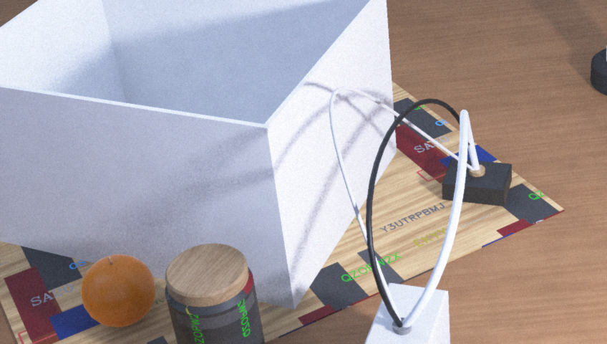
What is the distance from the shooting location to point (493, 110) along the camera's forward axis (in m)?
1.313

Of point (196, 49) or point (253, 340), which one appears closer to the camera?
point (253, 340)

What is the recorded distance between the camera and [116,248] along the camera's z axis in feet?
3.627

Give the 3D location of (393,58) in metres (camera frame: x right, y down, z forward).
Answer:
(0.129, -0.163, 1.458)

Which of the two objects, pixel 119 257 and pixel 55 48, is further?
pixel 55 48

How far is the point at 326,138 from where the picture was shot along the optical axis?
1.043 meters

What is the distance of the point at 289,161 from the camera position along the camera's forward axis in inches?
38.18

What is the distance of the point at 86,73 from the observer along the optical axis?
4.290ft

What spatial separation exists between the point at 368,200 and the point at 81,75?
59.7 cm

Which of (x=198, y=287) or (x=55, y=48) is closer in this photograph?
(x=198, y=287)

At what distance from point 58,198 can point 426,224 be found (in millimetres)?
406

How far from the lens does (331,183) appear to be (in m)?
1.075

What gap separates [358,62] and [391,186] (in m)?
0.176

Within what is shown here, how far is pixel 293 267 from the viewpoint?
3.338 feet

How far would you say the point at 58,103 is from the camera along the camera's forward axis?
1.014m

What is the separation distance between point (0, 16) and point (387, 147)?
0.836 m

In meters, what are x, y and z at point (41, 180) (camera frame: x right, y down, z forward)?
(-0.283, 0.009, 1.094)

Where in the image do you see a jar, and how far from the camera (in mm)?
[212, 297], 902 mm
